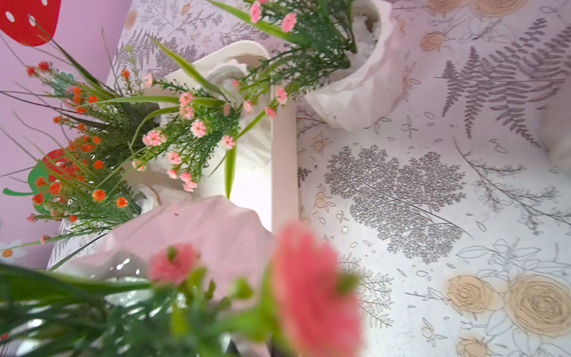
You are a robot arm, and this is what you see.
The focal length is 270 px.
> the spot at column 470, row 116 vs the spot at column 502, row 287, which is further away
The spot at column 470, row 116 is more distant.
> How far does the spot at column 117, row 162 lie from the point of view of this shot?
The depth is 27.6 cm.
> Of the two, the spot at column 282, row 178 and the spot at column 386, row 16, which is closest to the camera?
Going with the spot at column 386, row 16.
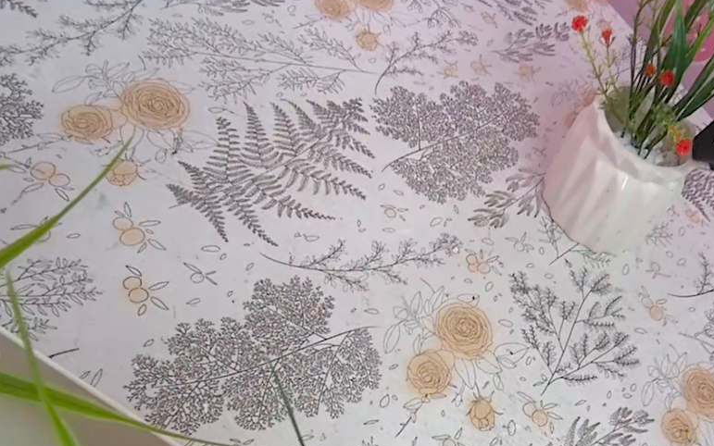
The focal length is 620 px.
> the spot at column 278, row 439 vs the spot at column 4, row 193, which is further away
The spot at column 4, row 193 is more distant.
> How far does the spot at column 343, row 80 lie from the point of view of this shot?
The depth is 49.5 cm.
> Of the two, the spot at column 336, row 192 and the spot at column 528, row 366, which is closest to the camera?
Going with the spot at column 528, row 366.
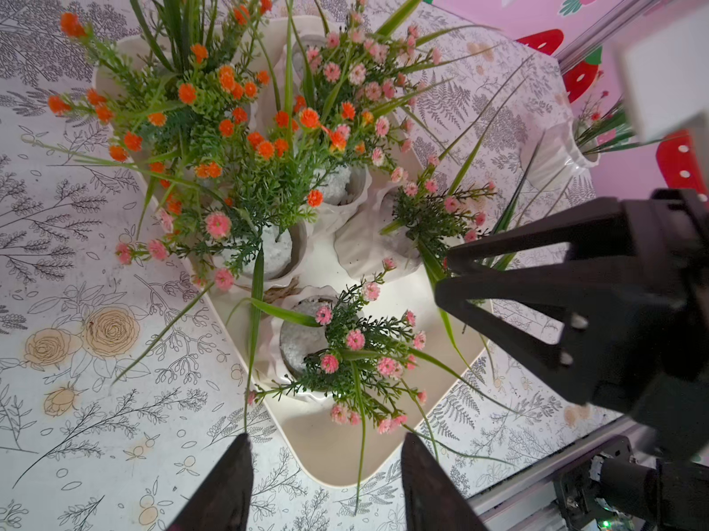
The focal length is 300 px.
> the spot at column 105, row 63 vs the spot at column 180, row 360, which is further away
The spot at column 180, row 360 is more distant.
> How far does the spot at column 390, row 100 lie from the point of view of this shot?
The depth is 20.8 cm.
> Of the two, the spot at column 107, row 105 and the spot at column 34, row 158, which is closest to the camera?
Going with the spot at column 107, row 105.
